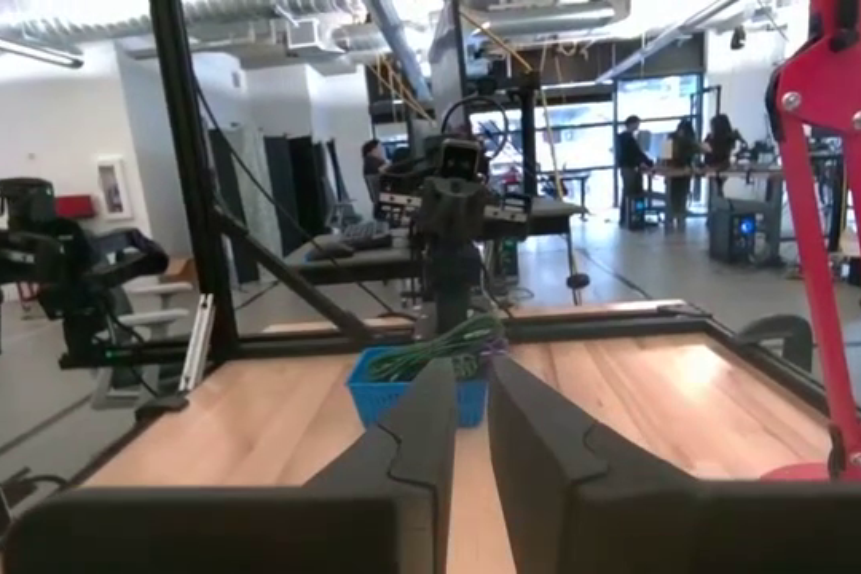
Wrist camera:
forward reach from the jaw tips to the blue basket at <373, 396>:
14 in
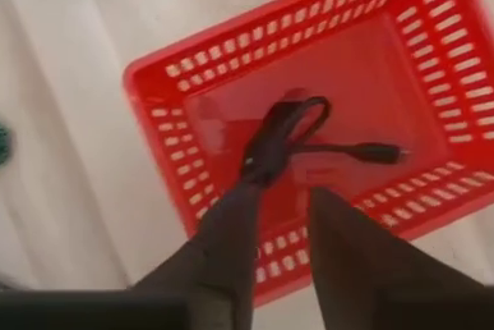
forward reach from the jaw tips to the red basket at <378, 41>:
5 in
